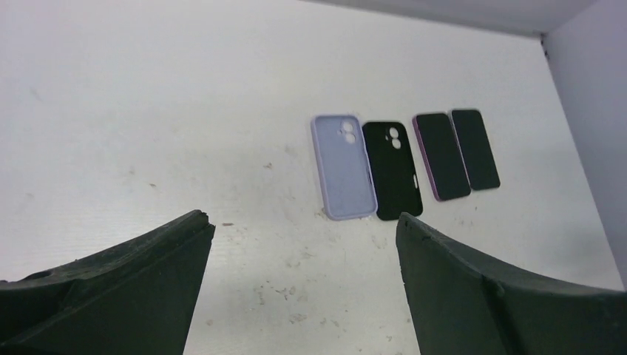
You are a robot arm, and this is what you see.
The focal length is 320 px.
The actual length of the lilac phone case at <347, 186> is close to 15.2 cm.
